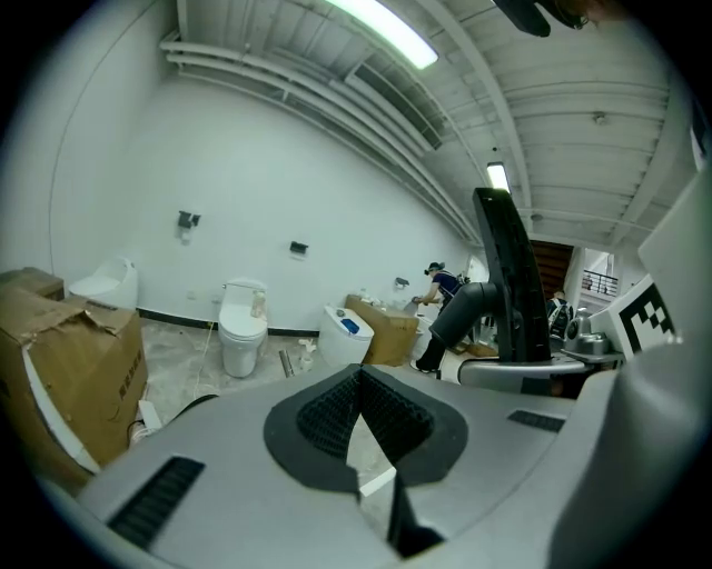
What's the range from the camera to the surface at (434, 189)? Spell it out. Two hundred twenty-eight centimetres.
Which object, the surface at (446, 242) or the surface at (270, 322), has more distance to the camera? The surface at (446, 242).
The surface at (224, 228) is how far from the surface at (446, 242)? Spell it out. Three hundred eighty centimetres.
Which lies at the greater depth: the surface at (224, 228) or the surface at (488, 161)? The surface at (488, 161).
How far off is the surface at (476, 273) from whoever took this picture? Spell it out. Four hundred sixty-seven centimetres.
Depth of the surface at (315, 136) from the viewer? Spell it out. One hundred forty-nine centimetres.
dist the surface at (476, 273) to the surface at (270, 322)? Spell it out. Five hundred sixty centimetres.
